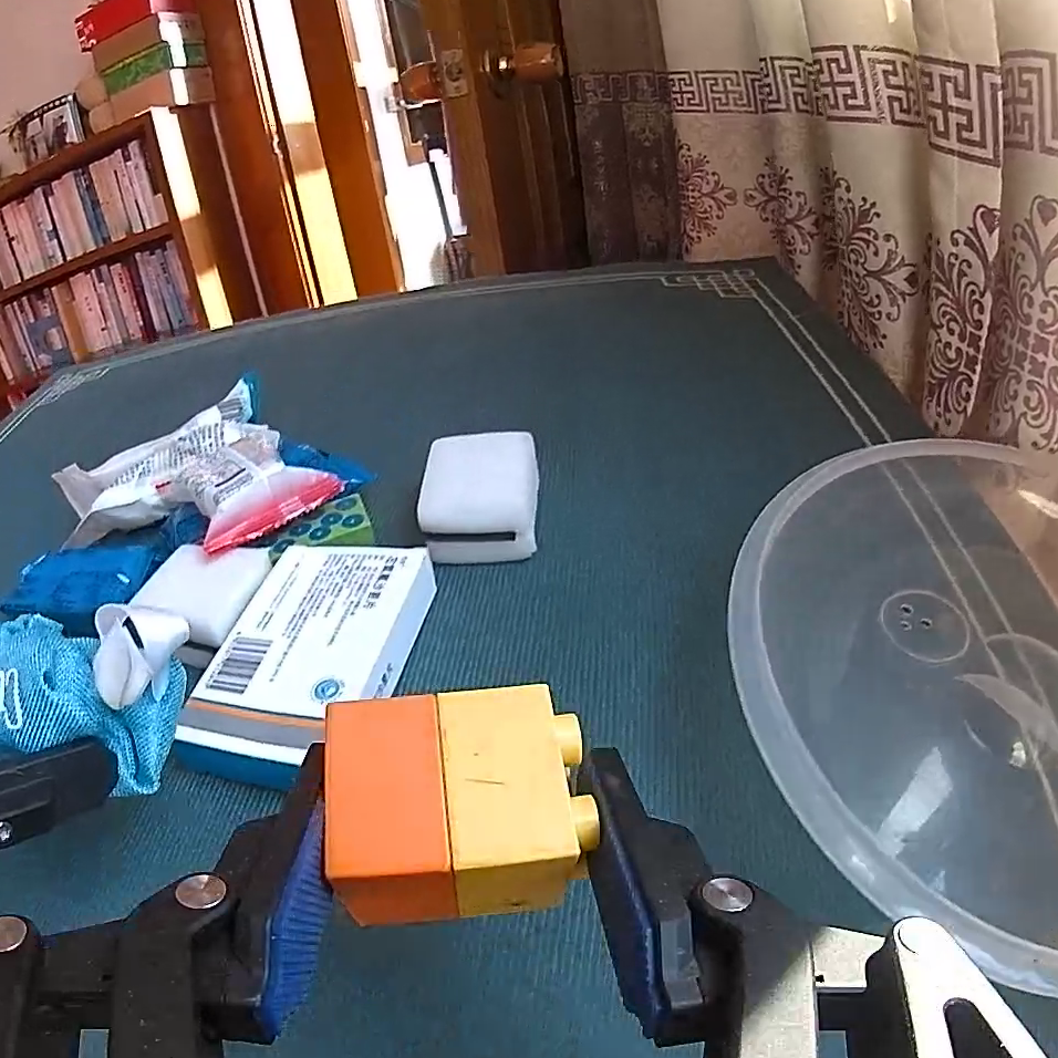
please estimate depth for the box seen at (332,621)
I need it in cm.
23.6 centimeters or so.

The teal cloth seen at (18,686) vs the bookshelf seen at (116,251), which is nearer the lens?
The teal cloth, it seems.

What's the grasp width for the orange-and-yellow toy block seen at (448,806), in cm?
Looks like 3.8 centimeters.

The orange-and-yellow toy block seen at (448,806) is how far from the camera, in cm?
It's about 10.1 centimeters away.

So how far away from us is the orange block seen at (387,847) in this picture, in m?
It's roughly 0.096 meters from the lens.

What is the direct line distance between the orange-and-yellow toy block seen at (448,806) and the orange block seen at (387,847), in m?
Around 0.011 meters.

